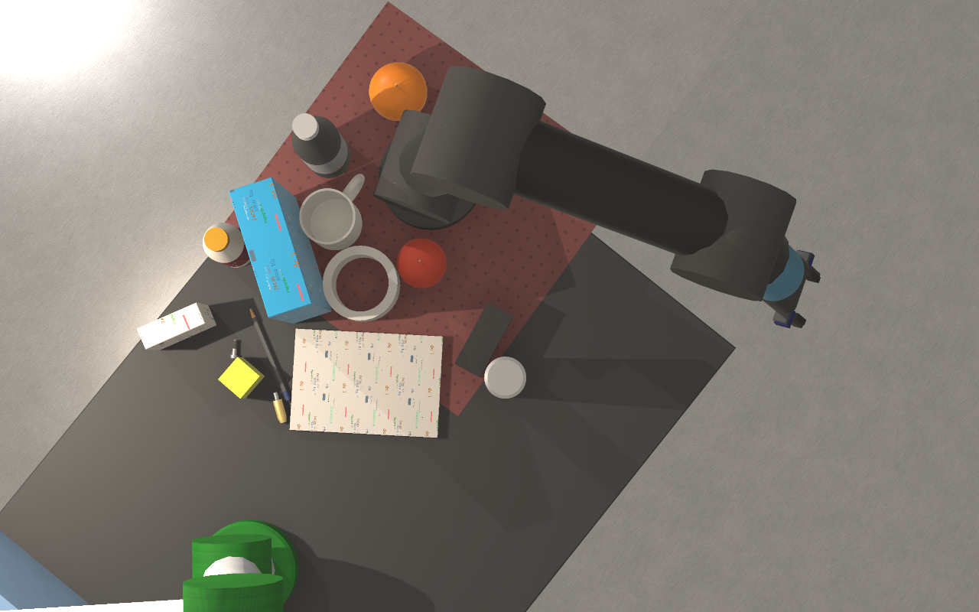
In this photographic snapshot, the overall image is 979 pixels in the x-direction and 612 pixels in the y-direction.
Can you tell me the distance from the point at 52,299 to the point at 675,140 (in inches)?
51.92

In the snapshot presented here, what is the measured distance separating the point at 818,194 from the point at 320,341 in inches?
52.44

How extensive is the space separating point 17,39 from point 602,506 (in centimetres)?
170.4

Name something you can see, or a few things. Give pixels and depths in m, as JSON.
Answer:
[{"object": "cube", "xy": [241, 377], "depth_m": 1.806}, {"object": "plug", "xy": [279, 408], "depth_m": 1.831}]

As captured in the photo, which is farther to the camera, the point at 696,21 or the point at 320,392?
the point at 696,21

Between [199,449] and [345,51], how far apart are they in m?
1.20

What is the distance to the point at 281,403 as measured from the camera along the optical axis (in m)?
1.83

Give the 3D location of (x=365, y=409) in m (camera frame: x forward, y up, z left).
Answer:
(1.831, -0.140, 0.167)

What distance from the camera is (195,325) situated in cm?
177.7

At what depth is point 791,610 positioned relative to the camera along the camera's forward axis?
2735 mm

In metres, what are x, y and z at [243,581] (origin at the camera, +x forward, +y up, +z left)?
(1.346, -0.273, 0.244)

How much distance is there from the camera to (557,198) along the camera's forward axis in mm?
1395

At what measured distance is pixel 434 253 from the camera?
70.68 inches

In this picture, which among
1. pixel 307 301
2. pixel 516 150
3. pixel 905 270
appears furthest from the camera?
pixel 905 270

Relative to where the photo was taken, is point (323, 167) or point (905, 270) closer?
point (323, 167)

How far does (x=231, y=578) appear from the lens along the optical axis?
4.474 ft

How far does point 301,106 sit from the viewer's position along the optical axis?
279.5 cm

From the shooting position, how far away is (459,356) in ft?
5.91
